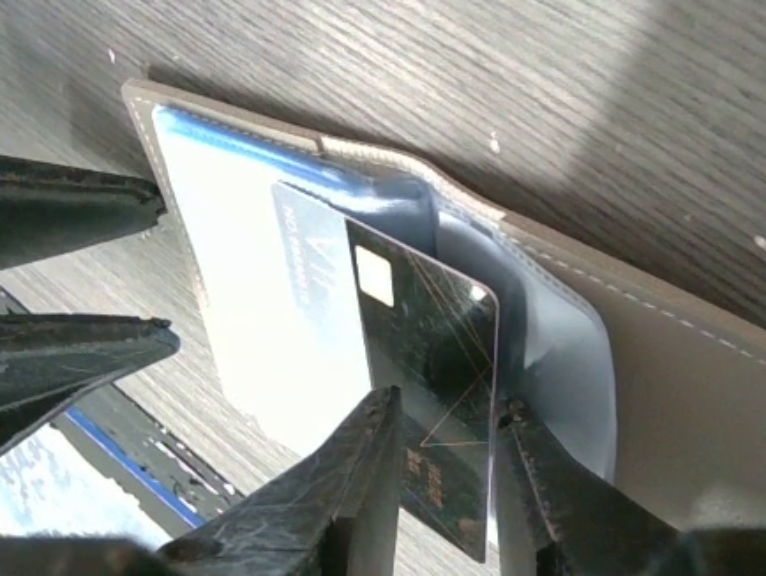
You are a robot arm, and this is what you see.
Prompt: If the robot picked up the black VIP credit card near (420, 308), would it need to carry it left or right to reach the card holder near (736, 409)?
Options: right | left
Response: right

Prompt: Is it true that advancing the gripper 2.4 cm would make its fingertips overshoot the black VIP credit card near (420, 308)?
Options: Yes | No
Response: Yes

